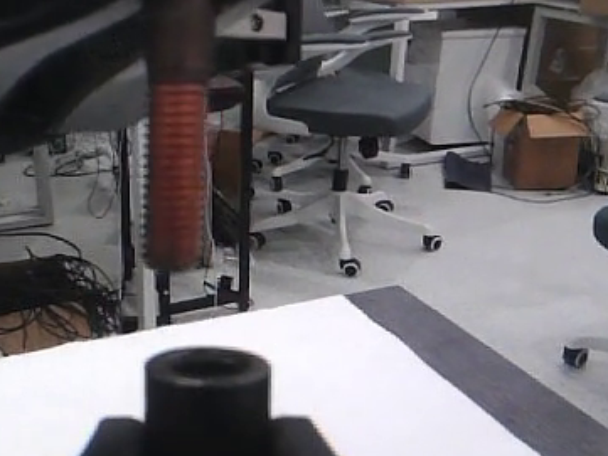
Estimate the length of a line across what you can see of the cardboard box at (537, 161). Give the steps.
True span ≈ 29.4 cm
Opposite edges: (535, 188), (541, 115)
Span in the image = √((541 - 535)² + (188 - 115)²) = 73 px
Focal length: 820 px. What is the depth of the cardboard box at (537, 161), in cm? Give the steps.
Depth = focal length · true span / span in the image = 820 · 29.4 / 73 = 330.2 cm
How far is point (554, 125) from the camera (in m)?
3.29
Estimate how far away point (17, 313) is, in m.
2.08
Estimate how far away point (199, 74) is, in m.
0.12
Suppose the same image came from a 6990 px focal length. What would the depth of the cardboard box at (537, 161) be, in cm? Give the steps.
Depth = focal length · true span / span in the image = 6990 · 29.4 / 73 = 2815.2 cm
